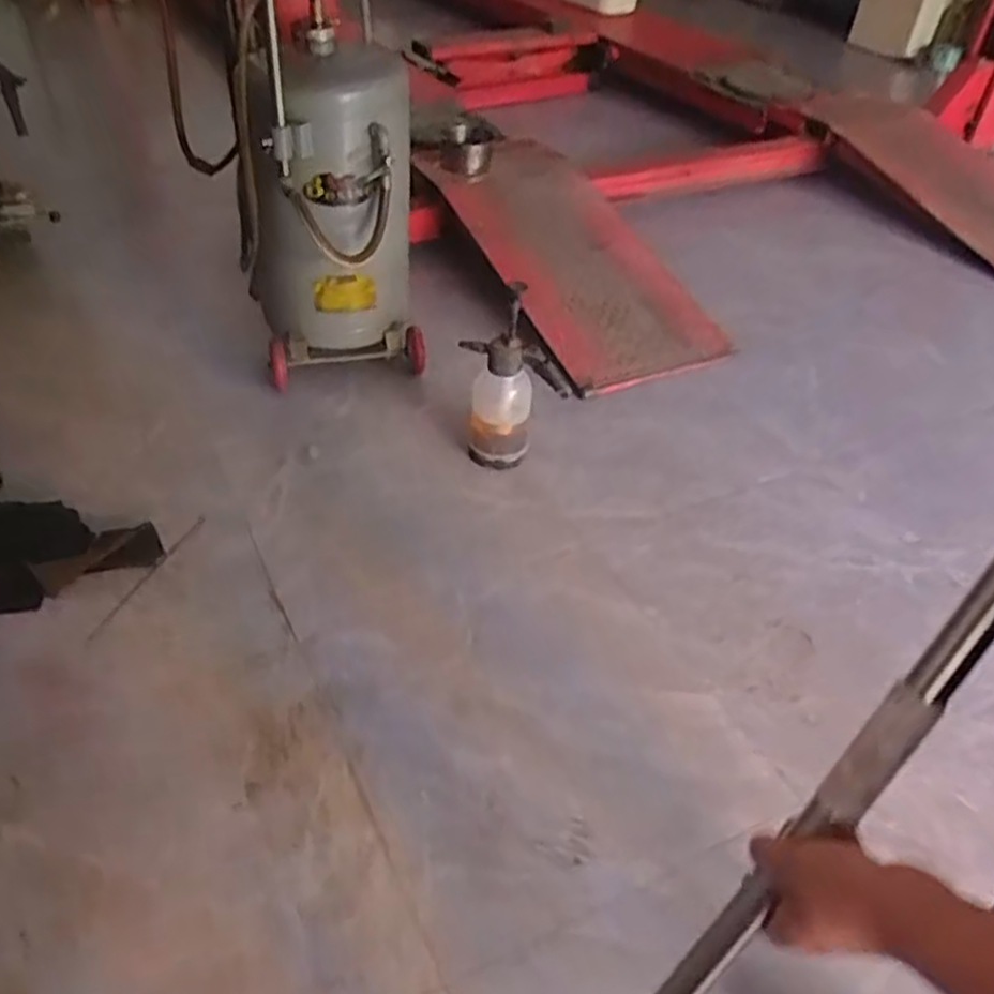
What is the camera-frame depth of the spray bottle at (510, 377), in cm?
165.4
